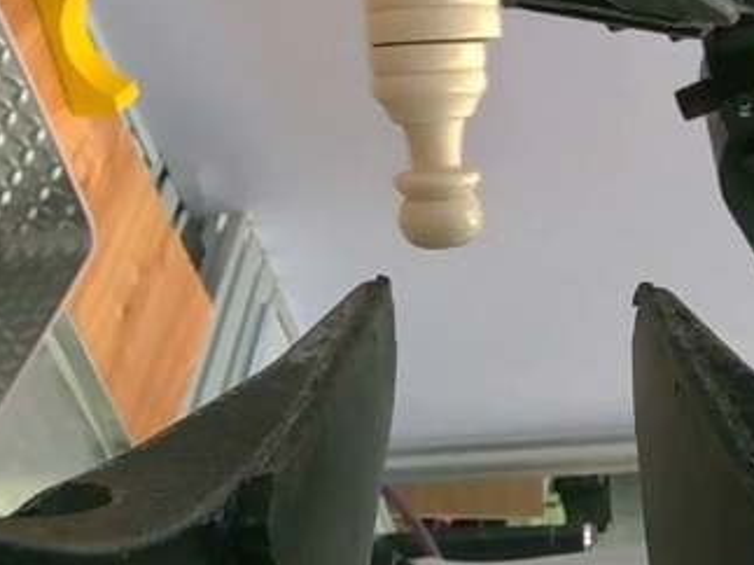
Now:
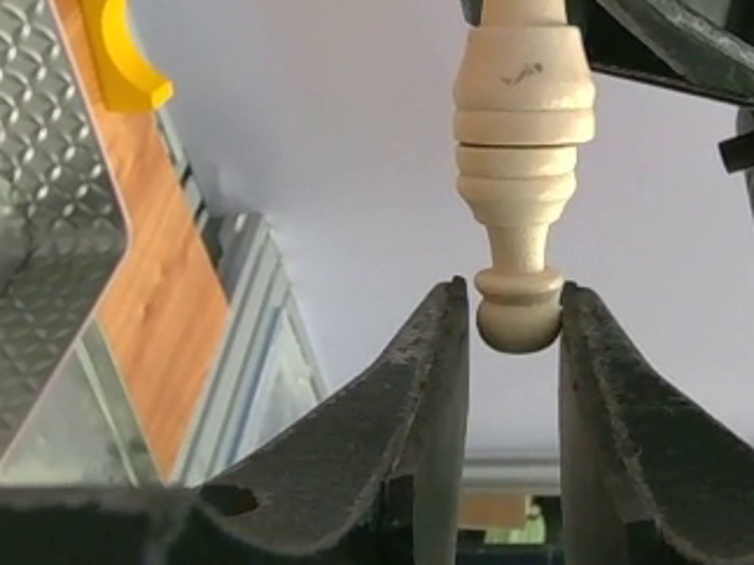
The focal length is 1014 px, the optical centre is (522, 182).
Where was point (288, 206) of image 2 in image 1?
[269, 203]
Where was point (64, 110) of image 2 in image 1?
[19, 115]
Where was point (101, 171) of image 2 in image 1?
[61, 173]
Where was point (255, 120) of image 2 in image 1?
[230, 118]
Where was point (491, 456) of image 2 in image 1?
[489, 441]
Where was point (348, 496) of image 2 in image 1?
on the gripper
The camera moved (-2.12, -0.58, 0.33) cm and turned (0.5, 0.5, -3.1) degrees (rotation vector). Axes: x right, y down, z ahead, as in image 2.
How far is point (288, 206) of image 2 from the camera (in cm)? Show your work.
Match in image 1: (269, 203)
Lens distortion: small
Corrected for the turn = (269, 203) rotated by (-0.5, -0.5, 3.1) degrees = (259, 198)
Disparity in x = 259 − 288 = -29 px
Pixels from centre = 259 − 522 = -263 px
Depth = (focal length × move right − pixels from centre × move ahead) / disparity = (1014 × (-2.12) − (-263) × 0.33) / (-29) = (-2149.68 − (-86.79)) / (-29) = -2062.89 / (-29) = 71.1 cm
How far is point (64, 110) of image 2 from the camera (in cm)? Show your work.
Match in image 1: (19, 115)
Lens distortion: small
Corrected for the turn = (19, 115) rotated by (-0.5, -0.5, 3.1) degrees = (12, 96)
Disparity in x = 12 − 64 = -52 px
Pixels from centre = 12 − 522 = -510 px
Depth = (focal length × move right − pixels from centre × move ahead) / disparity = (1014 × (-2.12) − (-510) × 0.33) / (-52) = (-2149.68 − (-168.3)) / (-52) = -1981.38 / (-52) = 38.1 cm
